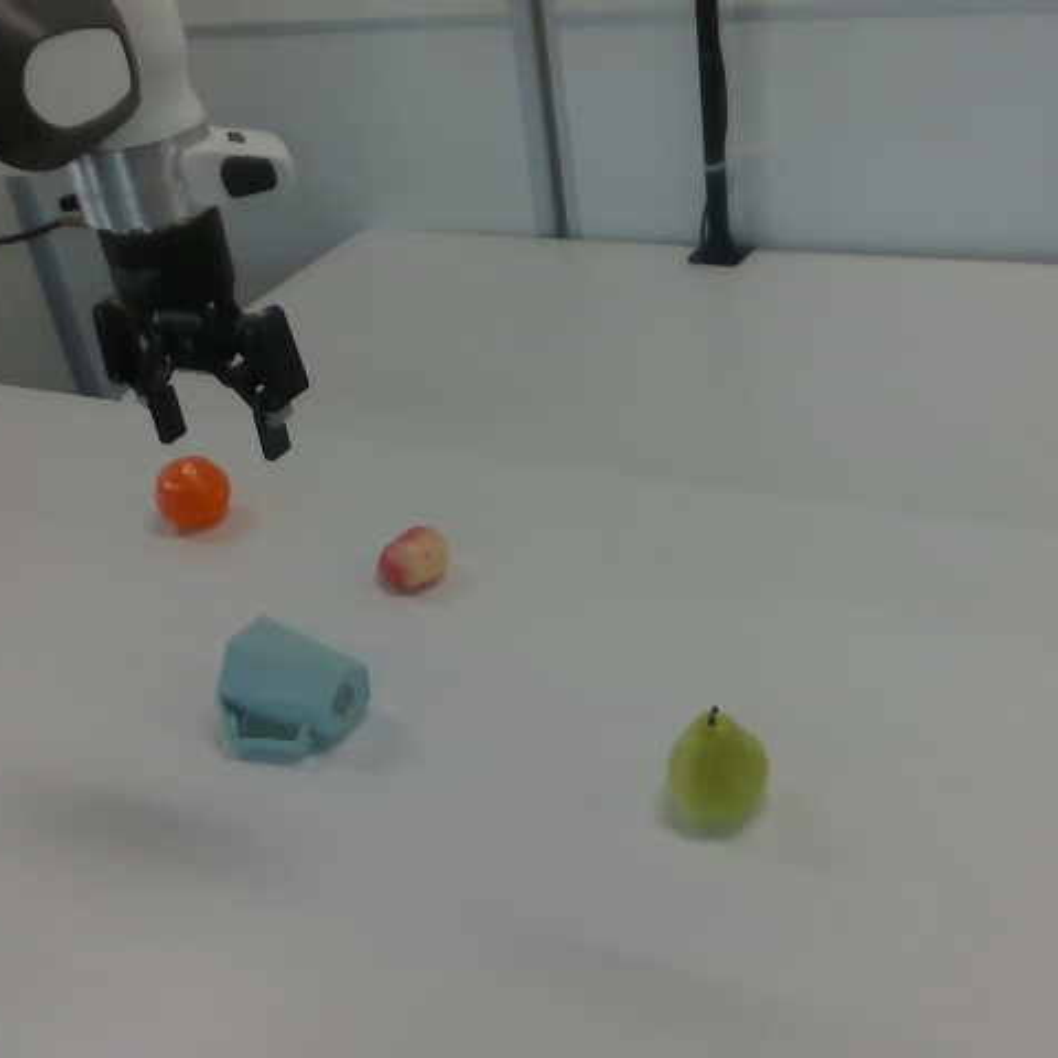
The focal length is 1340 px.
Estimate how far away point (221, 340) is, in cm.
85.0
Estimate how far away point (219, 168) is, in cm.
79.8
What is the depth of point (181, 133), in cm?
78.2
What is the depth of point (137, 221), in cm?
79.1
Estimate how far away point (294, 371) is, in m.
0.86
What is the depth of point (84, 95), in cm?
70.2
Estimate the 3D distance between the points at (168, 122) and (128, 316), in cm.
15.8
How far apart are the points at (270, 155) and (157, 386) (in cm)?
19.6
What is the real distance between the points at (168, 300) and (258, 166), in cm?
9.9
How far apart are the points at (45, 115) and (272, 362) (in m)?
0.21
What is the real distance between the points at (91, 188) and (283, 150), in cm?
11.5
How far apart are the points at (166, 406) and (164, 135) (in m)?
0.21
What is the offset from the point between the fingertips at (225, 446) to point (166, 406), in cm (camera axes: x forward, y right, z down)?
0.6, -4.2, -2.8
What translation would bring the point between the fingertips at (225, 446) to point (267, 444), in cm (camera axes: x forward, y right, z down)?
-3.7, 3.6, 0.1
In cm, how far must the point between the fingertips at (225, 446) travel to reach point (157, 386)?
6.2
